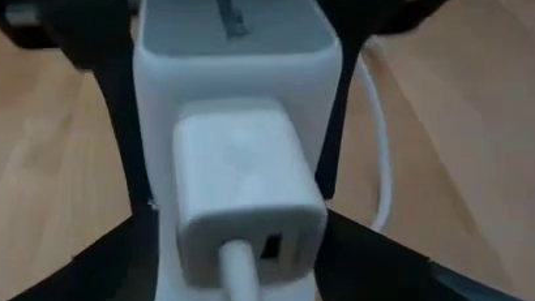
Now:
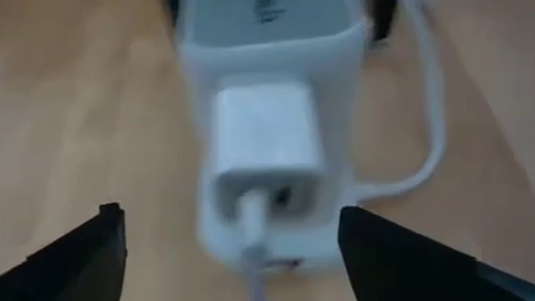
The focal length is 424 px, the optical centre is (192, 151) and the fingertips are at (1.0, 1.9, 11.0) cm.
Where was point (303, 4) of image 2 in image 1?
[275, 23]
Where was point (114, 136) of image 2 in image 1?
[58, 178]
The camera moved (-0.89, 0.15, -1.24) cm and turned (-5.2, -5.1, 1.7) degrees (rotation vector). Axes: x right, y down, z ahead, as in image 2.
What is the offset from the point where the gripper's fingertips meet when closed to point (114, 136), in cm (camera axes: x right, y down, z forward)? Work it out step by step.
Match in image 1: (58, 178)
Lens distortion: small
Without the rotation = (58, 178) rotated by (5.2, 5.1, -1.7) degrees = (99, 143)
Disparity in x = 99 − 114 = -15 px
Pixels from centre = 99 − 192 = -93 px
Depth = (focal length × move right − pixels from centre × move ahead) ÷ disparity = (424 × (-0.89) − (-93) × (-1.24)) ÷ (-15) = (-377.36 − 115.32) ÷ (-15) = -492.68 ÷ (-15) = 32.8 cm
Right of the camera = (x − centre x) × depth ÷ focal length = (114 − 192) × 32.8 ÷ 424 = -6.0 cm
Down from the camera = (y − centre y) × depth ÷ focal length = (136 − 151) × 32.8 ÷ 424 = -1.2 cm
From the fingertips = (right, down, depth) − fingertips = (-6.0, -1.2, 32.8) − (1.0, 1.9, 11.0) = (-7.0, -3.1, 21.8) cm
Would the fingertips close on that exact spot? no
